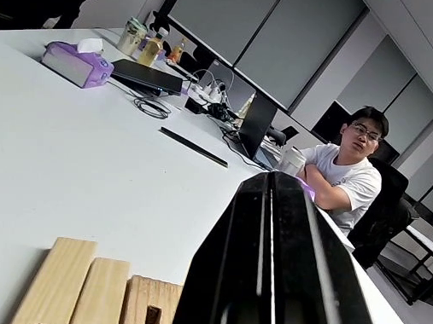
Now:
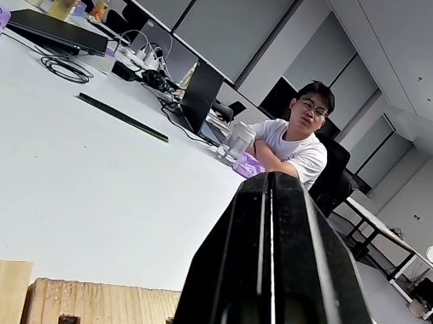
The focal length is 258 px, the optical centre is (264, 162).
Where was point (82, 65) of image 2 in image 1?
[163, 103]
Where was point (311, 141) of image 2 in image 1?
[363, 165]
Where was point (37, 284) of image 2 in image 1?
[133, 279]
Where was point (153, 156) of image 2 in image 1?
[214, 180]
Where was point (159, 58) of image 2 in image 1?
[222, 92]
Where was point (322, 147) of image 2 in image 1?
[376, 172]
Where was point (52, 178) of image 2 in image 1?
[142, 197]
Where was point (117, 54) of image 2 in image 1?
[189, 92]
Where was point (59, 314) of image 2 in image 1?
[147, 304]
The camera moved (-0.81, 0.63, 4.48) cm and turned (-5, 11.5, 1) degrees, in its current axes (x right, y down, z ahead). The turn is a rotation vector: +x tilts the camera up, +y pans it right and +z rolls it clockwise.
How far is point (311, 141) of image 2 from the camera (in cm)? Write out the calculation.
Same point in image 1: (363, 165)
Lens distortion: small
Without the rotation = (363, 165) rotated by (5, -11.5, -1) degrees = (307, 142)
Disparity in x = 307 − 311 = -4 px, too small to triangulate
Depth by eye ≈ 125.3 cm
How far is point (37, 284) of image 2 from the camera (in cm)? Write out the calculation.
Same point in image 1: (133, 279)
Lens distortion: small
Without the rotation = (133, 279) rotated by (5, -11.5, -1) degrees = (69, 269)
Disparity in x = 69 − 37 = 32 px
Pixels from centre = 69 − 264 = -195 px
Depth = (focal length × move right − pixels from centre × move ahead) ÷ disparity = (258 × (-0.81) − (-195) × 4.48) ÷ 32 = (-208.98 − (-873.6)) ÷ 32 = 664.62 ÷ 32 = 20.8 cm
